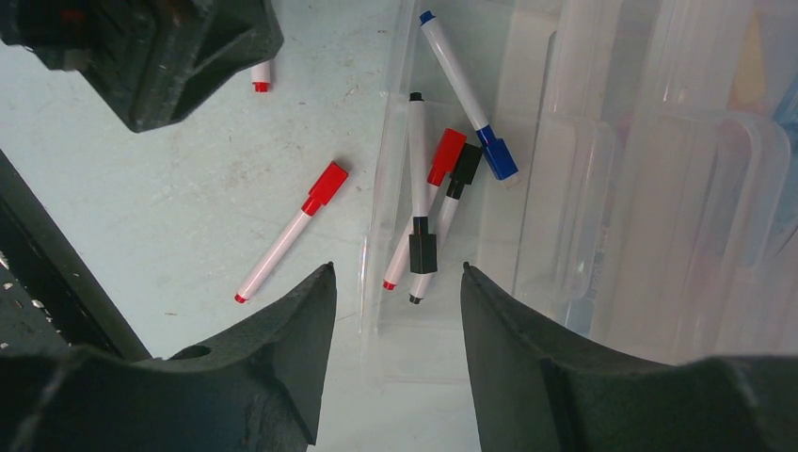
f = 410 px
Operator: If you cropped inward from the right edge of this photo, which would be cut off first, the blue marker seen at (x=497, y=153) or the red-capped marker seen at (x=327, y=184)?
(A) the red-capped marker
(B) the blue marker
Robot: (B) the blue marker
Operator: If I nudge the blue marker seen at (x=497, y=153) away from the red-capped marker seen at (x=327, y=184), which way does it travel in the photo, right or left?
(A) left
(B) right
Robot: (B) right
